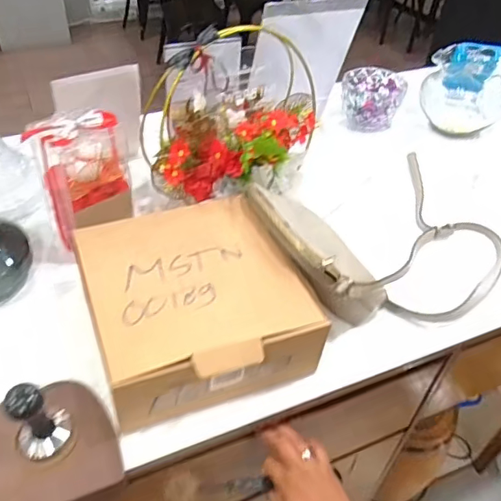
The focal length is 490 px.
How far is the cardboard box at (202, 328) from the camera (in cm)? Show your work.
Edges: (100, 353), (316, 296)
True size ≈ 29.3 cm
Size in the image = sqrt((316 - 100)^2 + (353 - 296)^2) = 223 px
Distance from the camera = focal length * true size / size in the image = 490 * 29.3 / 223 = 64.4 cm
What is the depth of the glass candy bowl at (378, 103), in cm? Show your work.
Edges: (374, 66), (374, 132)
True size ≈ 15.7 cm
Size in the image = 132 - 66 = 66 px
Distance from the camera = focal length * true size / size in the image = 490 * 15.7 / 66 = 116.6 cm
